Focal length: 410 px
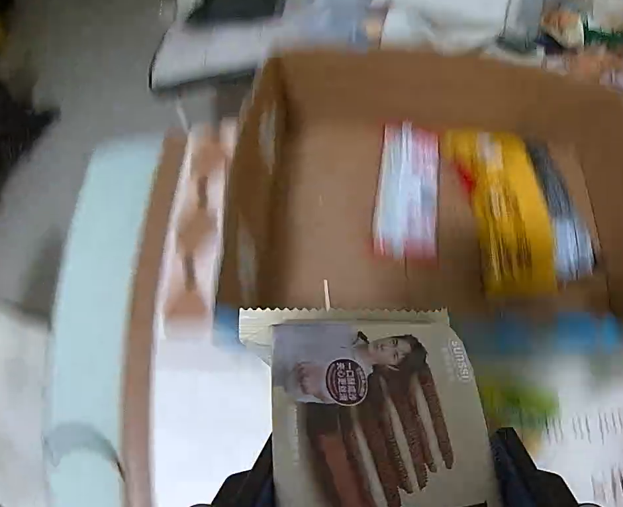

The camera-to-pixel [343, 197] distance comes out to 14.0 inches.
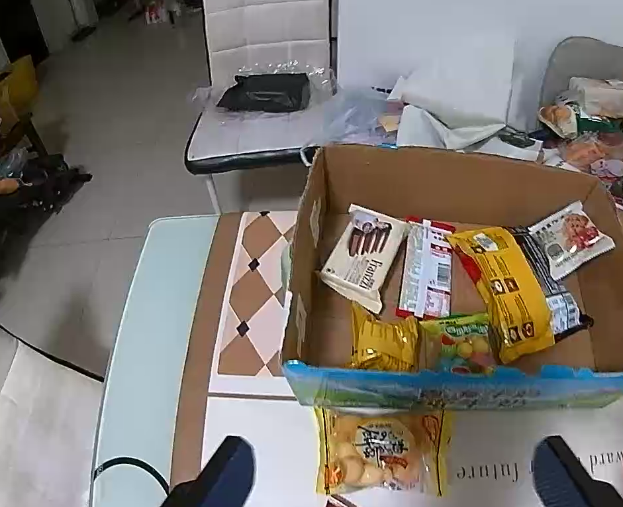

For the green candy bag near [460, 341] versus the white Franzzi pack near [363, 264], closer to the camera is the green candy bag.
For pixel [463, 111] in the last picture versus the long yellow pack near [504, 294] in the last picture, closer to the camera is the long yellow pack near [504, 294] in the last picture.
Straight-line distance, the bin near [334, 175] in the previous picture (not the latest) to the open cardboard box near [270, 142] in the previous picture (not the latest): 2.6 inches.
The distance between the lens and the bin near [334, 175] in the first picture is 14.4 inches.
